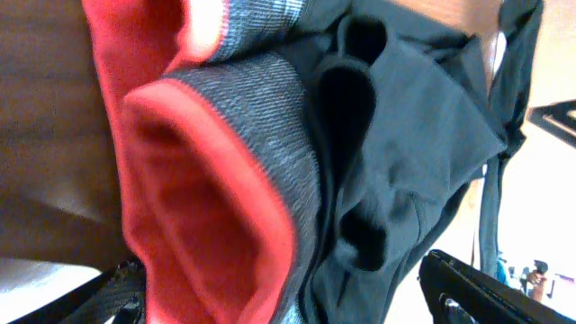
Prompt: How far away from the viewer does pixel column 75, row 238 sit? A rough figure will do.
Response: Looks like 3 inches.

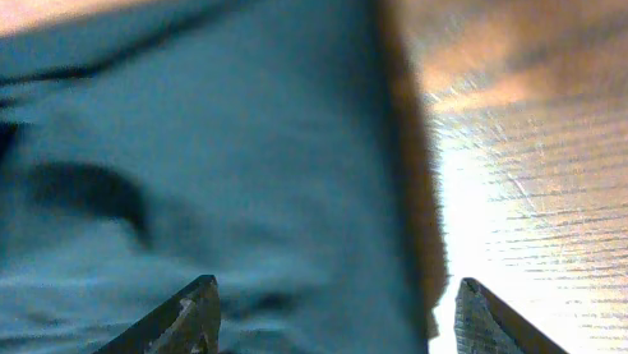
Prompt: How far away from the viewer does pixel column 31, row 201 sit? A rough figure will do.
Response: Looks like 10 inches.

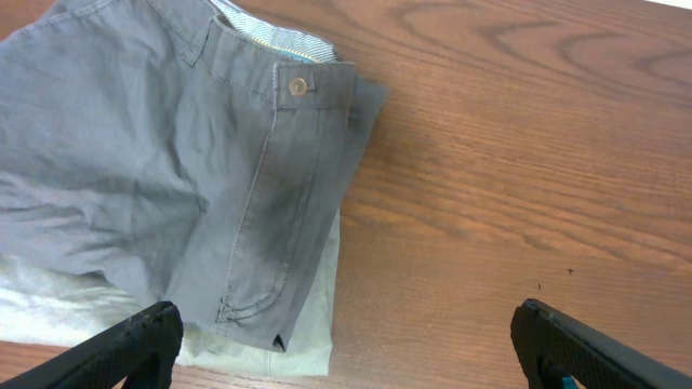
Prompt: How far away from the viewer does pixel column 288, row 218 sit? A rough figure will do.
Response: Looks like 10 inches.

